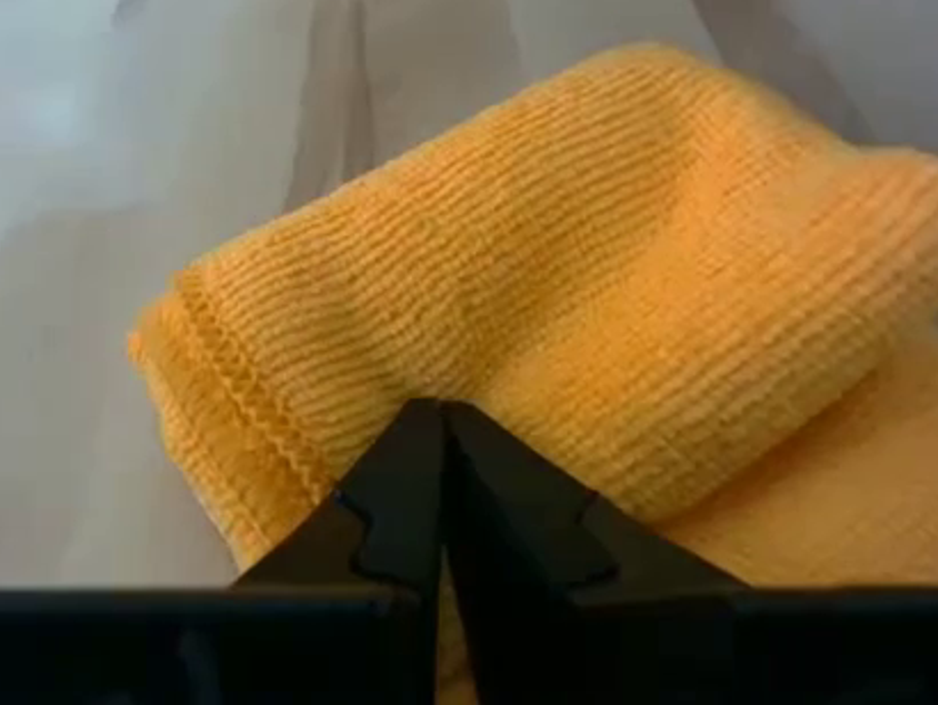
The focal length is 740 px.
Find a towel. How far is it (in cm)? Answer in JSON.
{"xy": [637, 266], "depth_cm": 10.9}
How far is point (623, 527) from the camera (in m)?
0.067
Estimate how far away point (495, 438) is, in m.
0.091
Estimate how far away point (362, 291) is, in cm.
11.0
